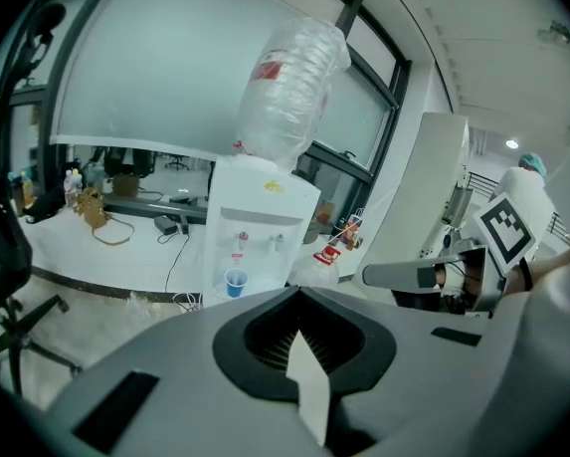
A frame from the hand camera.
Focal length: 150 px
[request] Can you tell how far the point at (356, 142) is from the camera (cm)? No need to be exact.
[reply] Approximately 115 cm.
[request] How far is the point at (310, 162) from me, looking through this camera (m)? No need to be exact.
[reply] 1.14 m.
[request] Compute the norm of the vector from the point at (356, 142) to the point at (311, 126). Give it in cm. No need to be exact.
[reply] It comes to 108 cm.
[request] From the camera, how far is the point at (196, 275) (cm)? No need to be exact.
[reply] I'd say 74 cm.
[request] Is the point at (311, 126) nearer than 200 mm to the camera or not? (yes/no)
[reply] No
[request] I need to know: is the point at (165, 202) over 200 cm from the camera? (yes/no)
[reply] No
